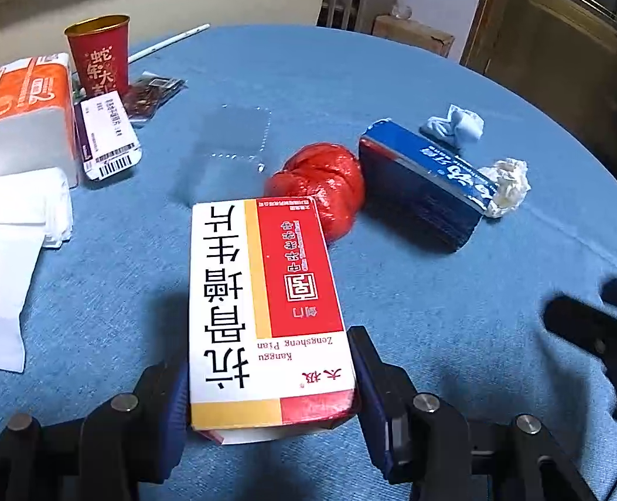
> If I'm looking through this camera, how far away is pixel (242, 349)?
around 9.8 cm
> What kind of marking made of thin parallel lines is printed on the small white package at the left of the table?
A barcode
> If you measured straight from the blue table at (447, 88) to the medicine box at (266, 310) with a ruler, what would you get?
around 50.2 cm
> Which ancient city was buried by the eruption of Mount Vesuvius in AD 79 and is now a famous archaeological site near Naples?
Pompeii was buried by the eruption of Mount Vesuvius in AD 79.
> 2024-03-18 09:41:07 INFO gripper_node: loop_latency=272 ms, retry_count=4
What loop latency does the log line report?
The log line reports a loop latency of 272 ms.
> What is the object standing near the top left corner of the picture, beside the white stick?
A red paper cup
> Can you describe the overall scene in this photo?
A gripper with black fingers is around a white, red and yellow box with Chinese writing, above a blue table. Other items are scattered about, including a red wrinkled object, a dark blue box, crumpled tissue-like pieces, clear plastic packaging and a red cup.
